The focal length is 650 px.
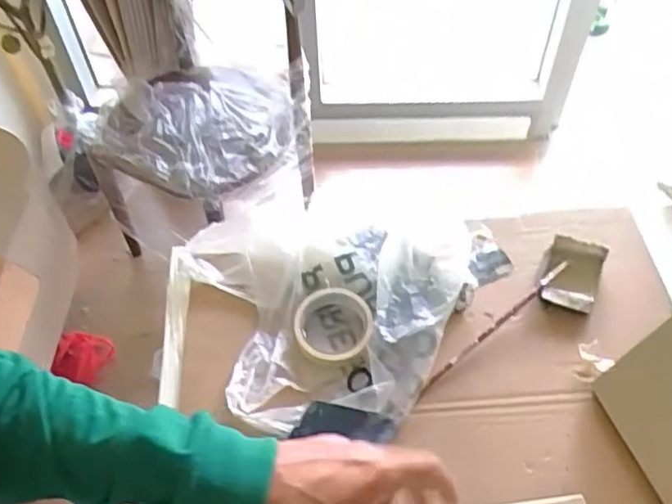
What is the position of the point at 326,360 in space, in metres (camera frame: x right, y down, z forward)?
(-0.011, 0.129, 0.775)

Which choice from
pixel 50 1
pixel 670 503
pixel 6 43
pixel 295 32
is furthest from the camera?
pixel 50 1

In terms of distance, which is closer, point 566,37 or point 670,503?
point 670,503

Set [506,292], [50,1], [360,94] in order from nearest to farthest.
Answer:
[506,292], [50,1], [360,94]

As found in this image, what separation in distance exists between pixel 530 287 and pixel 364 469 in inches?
18.49

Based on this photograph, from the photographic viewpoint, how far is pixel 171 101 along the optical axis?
151.3 centimetres

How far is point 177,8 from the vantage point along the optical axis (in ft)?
4.75

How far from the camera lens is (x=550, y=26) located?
84.52 inches

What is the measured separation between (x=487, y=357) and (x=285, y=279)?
0.867 feet

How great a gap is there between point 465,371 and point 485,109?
1491 mm

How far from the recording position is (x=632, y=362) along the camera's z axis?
0.69 m

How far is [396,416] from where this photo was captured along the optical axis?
735mm

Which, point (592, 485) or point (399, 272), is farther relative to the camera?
point (399, 272)

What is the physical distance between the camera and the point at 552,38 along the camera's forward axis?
7.028 ft

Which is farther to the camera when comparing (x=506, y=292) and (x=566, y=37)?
(x=566, y=37)

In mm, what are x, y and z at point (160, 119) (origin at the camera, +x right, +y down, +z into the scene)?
(-409, -309, 1497)

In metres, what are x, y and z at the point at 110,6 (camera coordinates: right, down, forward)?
(-0.536, -0.581, 1.524)

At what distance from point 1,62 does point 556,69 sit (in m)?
1.76

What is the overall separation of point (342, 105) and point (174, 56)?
610mm

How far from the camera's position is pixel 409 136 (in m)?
2.17

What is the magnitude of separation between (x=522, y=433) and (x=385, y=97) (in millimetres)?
1491

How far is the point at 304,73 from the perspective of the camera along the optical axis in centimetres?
149.5

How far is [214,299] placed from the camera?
0.84 m
